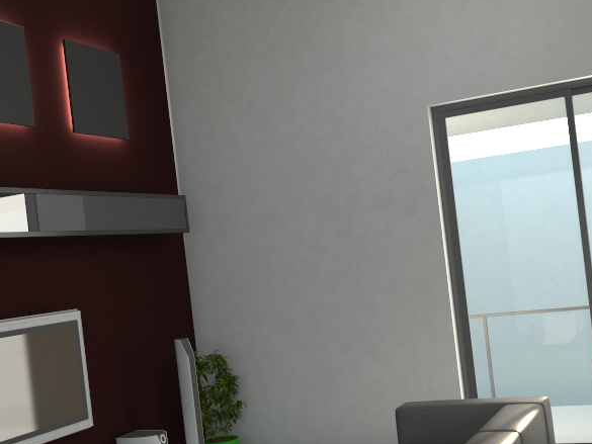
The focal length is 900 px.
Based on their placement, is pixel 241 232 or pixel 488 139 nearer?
pixel 488 139

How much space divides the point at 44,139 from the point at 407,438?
3.16m

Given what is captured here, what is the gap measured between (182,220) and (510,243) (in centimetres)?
254

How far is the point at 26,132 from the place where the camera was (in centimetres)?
603

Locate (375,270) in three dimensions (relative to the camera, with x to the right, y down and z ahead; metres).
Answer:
(0.62, 0.38, 7.01)

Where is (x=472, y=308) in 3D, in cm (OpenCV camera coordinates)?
(133, 66, 681)

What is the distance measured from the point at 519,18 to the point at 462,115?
796mm

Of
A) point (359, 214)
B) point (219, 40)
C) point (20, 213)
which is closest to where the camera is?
point (20, 213)

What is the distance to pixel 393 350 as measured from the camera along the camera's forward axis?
22.8ft

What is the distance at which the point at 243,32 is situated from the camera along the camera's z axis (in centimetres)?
747

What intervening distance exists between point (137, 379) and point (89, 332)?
26.4 inches

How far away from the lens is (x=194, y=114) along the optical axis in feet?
25.1

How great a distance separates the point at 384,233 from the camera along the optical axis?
275 inches

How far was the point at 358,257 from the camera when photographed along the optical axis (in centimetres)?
707

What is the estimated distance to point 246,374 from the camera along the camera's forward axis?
7.47m

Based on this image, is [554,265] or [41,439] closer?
[41,439]

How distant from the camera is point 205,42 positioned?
25.0 ft

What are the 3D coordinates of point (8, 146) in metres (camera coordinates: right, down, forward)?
(-1.88, -0.49, 5.85)

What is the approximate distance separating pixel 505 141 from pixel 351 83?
50.1 inches

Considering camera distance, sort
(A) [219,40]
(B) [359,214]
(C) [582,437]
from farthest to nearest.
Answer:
(A) [219,40]
(B) [359,214]
(C) [582,437]

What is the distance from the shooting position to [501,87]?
6.62m

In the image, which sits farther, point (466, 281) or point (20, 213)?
point (466, 281)

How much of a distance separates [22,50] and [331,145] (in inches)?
96.7
